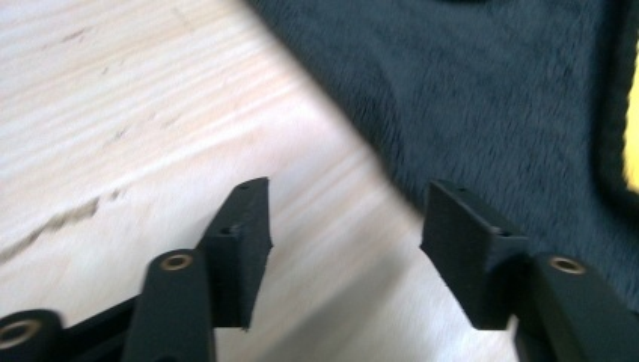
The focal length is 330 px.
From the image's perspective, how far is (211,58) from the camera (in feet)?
0.48

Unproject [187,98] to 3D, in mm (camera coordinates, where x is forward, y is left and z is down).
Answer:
(138, 56, -35)

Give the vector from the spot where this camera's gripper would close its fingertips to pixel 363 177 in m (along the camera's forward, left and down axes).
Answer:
(0.017, -0.008, -0.009)

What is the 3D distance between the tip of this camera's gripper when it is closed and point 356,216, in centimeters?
1.3

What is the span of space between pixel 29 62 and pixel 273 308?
5.77 inches

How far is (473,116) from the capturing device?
13.8cm

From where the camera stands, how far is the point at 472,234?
0.07m

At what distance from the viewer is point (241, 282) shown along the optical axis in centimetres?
7.1

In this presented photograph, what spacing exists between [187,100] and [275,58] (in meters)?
0.04

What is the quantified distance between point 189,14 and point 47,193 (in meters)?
0.10

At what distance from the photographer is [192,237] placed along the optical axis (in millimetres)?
116

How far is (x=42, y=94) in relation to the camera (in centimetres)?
13.4

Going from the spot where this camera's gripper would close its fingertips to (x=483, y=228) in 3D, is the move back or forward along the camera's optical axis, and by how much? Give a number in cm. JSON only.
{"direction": "back", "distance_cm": 4.3}

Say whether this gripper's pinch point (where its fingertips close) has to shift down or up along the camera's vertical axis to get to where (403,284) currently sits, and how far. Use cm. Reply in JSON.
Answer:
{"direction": "down", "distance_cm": 2.9}

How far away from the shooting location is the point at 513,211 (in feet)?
0.40

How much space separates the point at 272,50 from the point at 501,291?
13.2 centimetres

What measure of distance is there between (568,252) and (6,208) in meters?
0.20

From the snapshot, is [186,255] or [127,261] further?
[127,261]

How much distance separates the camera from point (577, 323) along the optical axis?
49mm

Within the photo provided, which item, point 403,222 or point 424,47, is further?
point 424,47

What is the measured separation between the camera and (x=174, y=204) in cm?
12.0

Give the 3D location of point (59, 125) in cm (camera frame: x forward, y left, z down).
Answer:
(12.9, 10.3, -2.2)

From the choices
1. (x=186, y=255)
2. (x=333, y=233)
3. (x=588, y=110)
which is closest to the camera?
(x=186, y=255)

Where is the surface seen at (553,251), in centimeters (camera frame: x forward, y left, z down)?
(11.5, -8.3, 2.5)

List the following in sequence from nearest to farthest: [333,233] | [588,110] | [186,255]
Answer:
1. [186,255]
2. [333,233]
3. [588,110]

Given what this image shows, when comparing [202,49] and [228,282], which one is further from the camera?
[202,49]

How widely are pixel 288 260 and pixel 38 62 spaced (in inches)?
5.41
